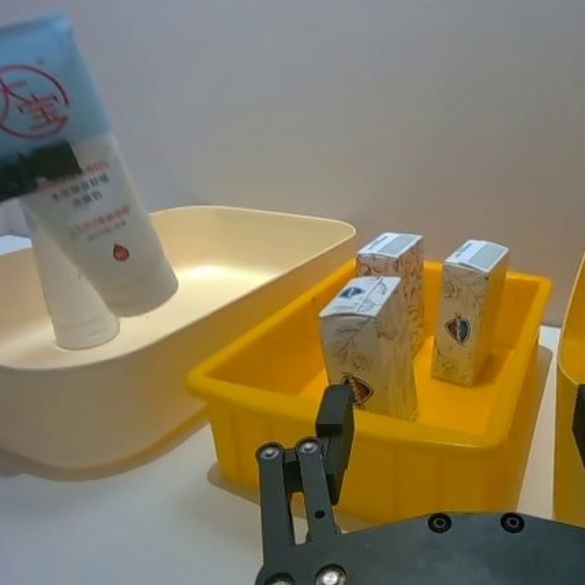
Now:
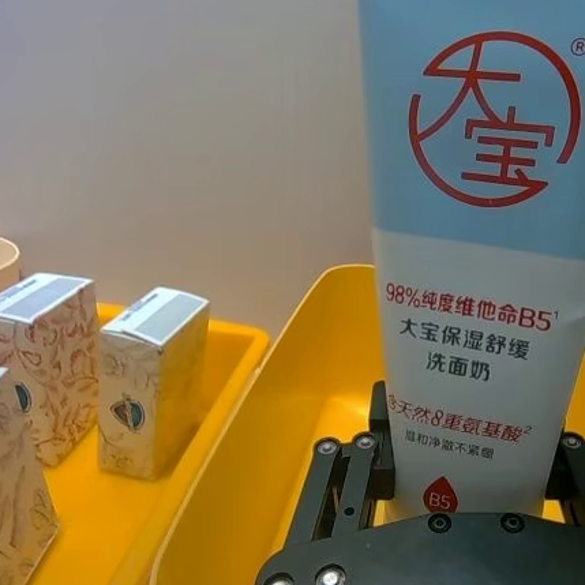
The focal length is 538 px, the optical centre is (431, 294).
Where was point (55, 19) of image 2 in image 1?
[389, 53]
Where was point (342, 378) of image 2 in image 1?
out of view
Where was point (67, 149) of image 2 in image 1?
[389, 149]
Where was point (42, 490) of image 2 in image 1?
[412, 373]
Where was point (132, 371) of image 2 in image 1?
[465, 294]
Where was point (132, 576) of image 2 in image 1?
[509, 404]
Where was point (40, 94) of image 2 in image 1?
[374, 110]
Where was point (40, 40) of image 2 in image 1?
[377, 70]
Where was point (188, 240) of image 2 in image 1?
[475, 213]
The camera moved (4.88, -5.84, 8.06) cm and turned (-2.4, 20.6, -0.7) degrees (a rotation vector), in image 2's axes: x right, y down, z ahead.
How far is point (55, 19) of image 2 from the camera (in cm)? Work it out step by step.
Match in image 1: (389, 53)
Lens distortion: small
Corrected for the turn = (389, 53) rotated by (2.4, -20.6, 0.7) degrees = (180, -3)
Parallax in x = 180 - 55 = 125 px
Pixels from centre = 180 - 431 = -251 px
Depth = (focal length × move right - pixels from centre × move ahead) / parallax = (538 × 4.88 - (-251) × 8.06) / 125 = (2625.44 - (-2023.06)) / 125 = 4648.5 / 125 = 37.2 cm
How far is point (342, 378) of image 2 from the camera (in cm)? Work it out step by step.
Match in image 1: out of view, so can't triangulate
Estimated depth ≈ 42.4 cm
